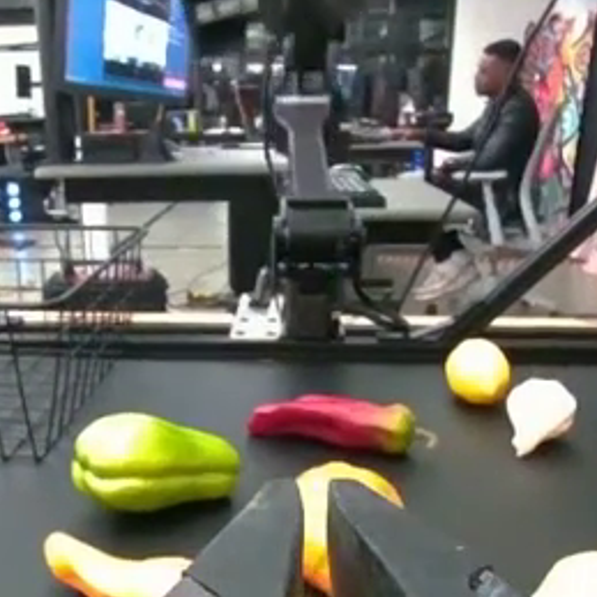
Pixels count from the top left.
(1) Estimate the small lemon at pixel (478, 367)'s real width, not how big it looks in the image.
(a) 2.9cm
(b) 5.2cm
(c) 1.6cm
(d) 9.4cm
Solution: (b) 5.2cm
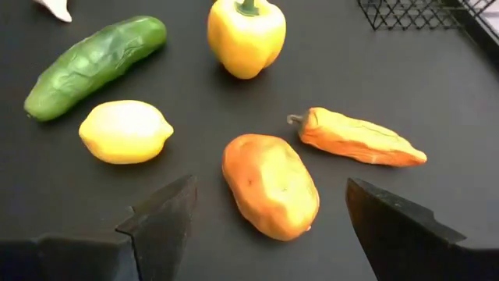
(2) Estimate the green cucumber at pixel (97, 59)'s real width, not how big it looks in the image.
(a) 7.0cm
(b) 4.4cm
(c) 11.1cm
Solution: (b) 4.4cm
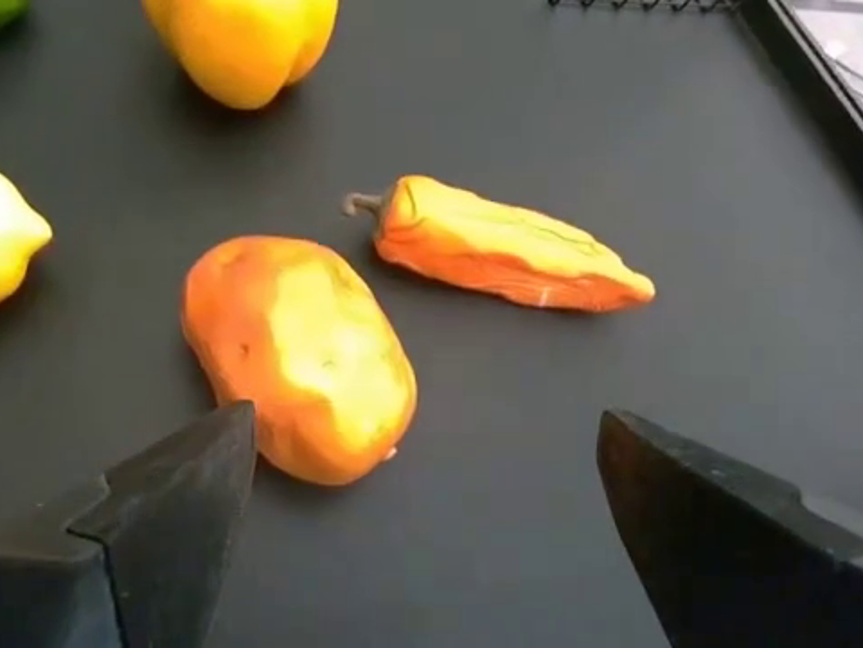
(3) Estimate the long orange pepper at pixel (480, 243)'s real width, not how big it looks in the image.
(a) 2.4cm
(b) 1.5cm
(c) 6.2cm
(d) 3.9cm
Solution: (d) 3.9cm
